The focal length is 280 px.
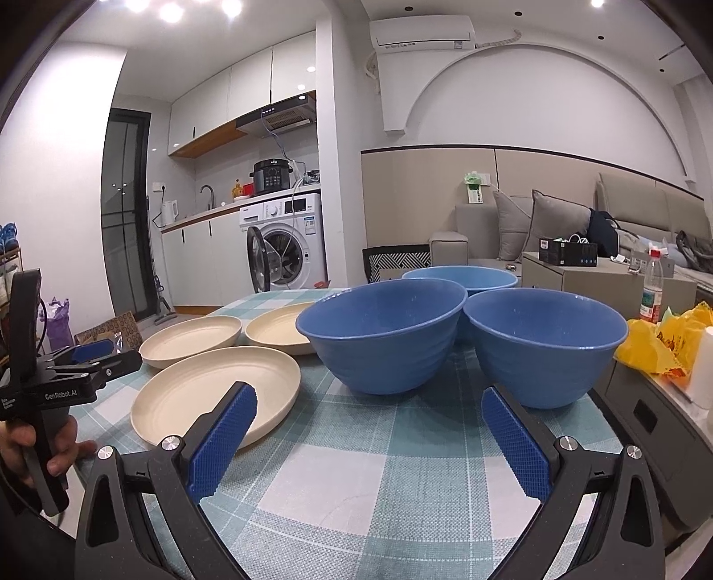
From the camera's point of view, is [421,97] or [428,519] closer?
[428,519]

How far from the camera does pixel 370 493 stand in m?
0.153

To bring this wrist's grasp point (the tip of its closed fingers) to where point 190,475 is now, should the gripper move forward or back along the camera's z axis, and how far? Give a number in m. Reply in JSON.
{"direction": "back", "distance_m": 0.075}

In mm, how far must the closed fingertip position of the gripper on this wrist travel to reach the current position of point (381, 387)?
104

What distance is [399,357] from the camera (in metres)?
0.204

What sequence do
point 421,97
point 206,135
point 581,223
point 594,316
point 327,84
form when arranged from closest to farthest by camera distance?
1. point 594,316
2. point 581,223
3. point 327,84
4. point 421,97
5. point 206,135

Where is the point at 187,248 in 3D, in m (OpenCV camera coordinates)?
(-1.631, -0.543, 2.014)

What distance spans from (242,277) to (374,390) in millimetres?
1989

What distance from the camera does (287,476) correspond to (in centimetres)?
16.7

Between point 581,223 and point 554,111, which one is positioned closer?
point 581,223

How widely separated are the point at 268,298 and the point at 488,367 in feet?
2.019

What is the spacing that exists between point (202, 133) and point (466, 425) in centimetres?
282.1

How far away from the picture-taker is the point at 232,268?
1.934 metres

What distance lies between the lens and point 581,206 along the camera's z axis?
1184 mm

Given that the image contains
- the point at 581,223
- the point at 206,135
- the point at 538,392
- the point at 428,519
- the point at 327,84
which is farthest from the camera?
the point at 206,135

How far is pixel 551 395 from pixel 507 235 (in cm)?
165.5

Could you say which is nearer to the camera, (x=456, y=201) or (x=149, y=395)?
(x=149, y=395)

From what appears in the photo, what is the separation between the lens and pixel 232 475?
161 millimetres

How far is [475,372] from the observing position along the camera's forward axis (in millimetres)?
287

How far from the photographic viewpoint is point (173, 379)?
0.887 feet

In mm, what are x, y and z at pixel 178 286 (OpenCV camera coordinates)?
(-1862, -218, 2190)

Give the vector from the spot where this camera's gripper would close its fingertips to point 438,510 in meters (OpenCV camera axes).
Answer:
(0.042, 0.089, 0.004)

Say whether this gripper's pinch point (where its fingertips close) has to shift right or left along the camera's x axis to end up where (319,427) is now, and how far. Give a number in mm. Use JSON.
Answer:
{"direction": "left", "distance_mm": 45}

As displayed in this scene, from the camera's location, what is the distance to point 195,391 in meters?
0.260

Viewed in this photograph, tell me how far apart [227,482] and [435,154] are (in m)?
2.150

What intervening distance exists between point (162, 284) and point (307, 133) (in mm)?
1984

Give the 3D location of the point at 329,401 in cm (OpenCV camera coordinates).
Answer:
(-4.0, 9.2, 26.2)
